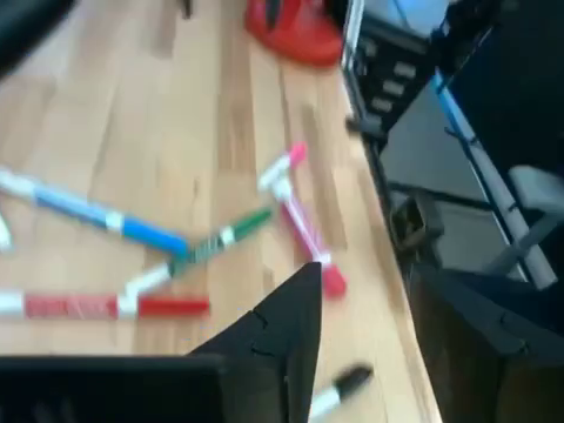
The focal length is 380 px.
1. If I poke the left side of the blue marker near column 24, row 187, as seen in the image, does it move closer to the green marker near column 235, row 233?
yes
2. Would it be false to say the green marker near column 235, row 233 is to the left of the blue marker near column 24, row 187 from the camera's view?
yes
